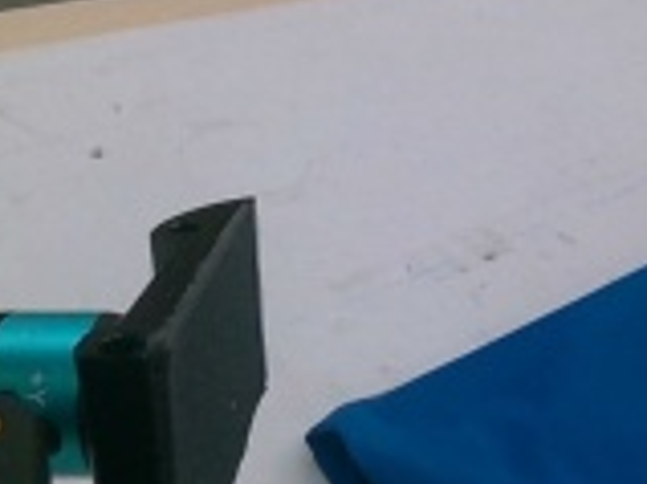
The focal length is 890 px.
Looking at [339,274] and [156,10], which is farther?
[156,10]

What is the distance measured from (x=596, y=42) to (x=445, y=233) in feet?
0.63

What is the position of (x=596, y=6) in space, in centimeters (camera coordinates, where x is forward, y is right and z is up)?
(48.0, 15.2, 13.1)

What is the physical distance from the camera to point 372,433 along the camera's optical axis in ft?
0.72

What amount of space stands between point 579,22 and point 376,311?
260mm

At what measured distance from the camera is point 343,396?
0.824 feet

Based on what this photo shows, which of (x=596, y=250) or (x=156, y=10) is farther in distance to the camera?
(x=156, y=10)

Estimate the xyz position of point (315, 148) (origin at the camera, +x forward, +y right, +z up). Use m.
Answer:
(0.351, -0.002, 0.037)

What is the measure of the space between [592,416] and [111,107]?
22.8cm

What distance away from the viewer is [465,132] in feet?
1.21

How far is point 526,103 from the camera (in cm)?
39.0

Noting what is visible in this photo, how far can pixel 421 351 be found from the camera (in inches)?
10.49

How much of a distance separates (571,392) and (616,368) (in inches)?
0.74

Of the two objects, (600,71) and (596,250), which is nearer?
(596,250)

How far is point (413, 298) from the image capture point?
28.5 cm

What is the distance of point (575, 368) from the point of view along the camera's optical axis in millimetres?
256

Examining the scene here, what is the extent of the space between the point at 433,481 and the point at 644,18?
0.35m

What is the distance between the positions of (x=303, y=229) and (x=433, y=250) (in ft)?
0.15

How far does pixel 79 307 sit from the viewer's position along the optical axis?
0.904 feet

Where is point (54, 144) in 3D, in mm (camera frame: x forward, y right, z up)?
(345, -100, 37)

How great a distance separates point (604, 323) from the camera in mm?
273
